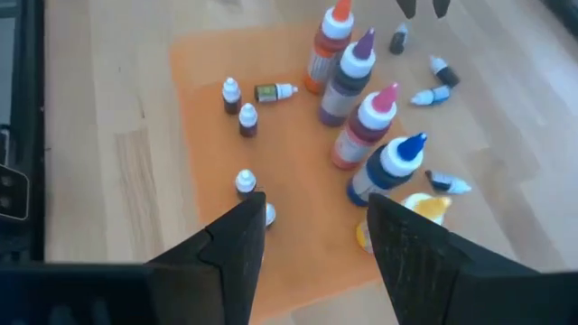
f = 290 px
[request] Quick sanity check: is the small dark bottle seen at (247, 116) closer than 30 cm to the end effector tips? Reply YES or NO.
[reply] YES
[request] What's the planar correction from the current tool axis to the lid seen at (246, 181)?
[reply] left: 4.7 cm, down: 4.7 cm
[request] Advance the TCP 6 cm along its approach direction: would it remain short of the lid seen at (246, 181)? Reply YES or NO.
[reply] YES
